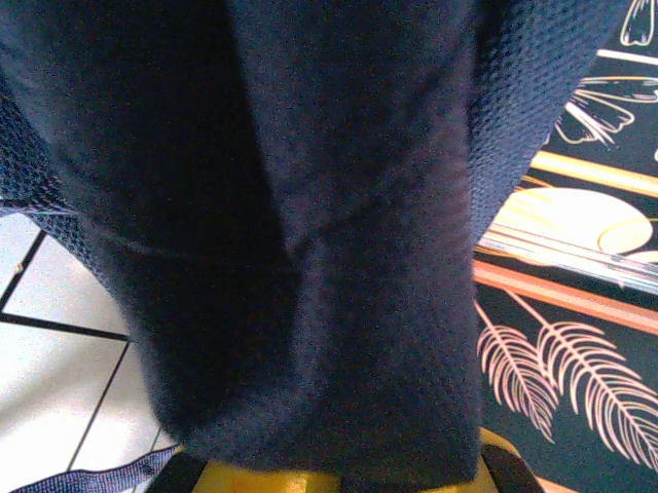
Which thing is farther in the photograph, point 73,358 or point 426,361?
point 73,358

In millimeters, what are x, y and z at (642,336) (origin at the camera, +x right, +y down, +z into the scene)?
(585, 163, 748)

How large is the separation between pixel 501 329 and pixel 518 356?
0.191 feet

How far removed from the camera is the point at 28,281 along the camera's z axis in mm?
177

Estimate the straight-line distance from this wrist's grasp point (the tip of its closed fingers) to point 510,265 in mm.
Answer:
814

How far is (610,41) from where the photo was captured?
388mm

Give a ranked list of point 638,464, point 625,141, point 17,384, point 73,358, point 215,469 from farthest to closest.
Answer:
point 638,464, point 625,141, point 73,358, point 17,384, point 215,469

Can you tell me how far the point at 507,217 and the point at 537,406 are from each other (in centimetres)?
35.1

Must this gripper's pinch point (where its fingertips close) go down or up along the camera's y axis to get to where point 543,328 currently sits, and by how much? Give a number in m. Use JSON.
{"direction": "down", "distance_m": 0.118}

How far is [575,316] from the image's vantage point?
774mm

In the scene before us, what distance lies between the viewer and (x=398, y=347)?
0.192 ft

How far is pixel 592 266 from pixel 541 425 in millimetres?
318

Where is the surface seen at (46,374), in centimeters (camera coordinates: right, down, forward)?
(-14.1, 6.3, 20.3)

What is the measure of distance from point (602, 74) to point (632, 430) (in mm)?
622

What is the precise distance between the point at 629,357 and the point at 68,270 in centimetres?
89.2

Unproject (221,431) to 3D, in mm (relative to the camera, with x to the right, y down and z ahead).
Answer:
(-16, 28, 62)

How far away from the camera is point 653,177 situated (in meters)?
0.540

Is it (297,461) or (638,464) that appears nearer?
(297,461)

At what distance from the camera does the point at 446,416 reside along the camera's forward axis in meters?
0.061

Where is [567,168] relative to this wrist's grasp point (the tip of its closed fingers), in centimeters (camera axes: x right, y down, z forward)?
(34.6, -15.0, 49.1)

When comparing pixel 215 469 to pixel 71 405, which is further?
pixel 71 405

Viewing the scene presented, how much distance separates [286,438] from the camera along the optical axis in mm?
61

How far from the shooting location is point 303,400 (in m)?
0.060

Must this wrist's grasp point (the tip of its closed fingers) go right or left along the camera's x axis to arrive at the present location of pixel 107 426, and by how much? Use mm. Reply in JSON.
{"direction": "left", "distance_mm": 146}

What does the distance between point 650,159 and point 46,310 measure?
64.9 centimetres

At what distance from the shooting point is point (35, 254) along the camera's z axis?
0.576 ft

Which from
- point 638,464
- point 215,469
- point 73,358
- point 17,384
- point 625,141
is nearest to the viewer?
point 215,469
